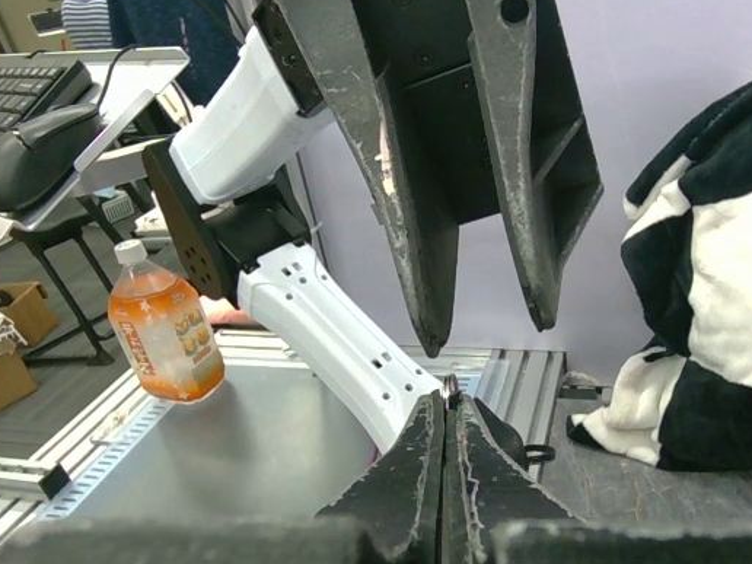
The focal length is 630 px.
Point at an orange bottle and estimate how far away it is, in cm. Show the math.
Position in the image: (158, 318)
Endpoints: (124, 242), (195, 399)
Span in the image = sqrt((195 - 124)**2 + (399 - 242)**2) = 172 px
Actual span ~ 20.1 cm
Distance = focal length * actual span / span in the image = 630 * 20.1 / 172 = 73.6 cm
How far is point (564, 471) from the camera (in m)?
0.606
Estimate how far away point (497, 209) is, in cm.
21.7
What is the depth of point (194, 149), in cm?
43.4
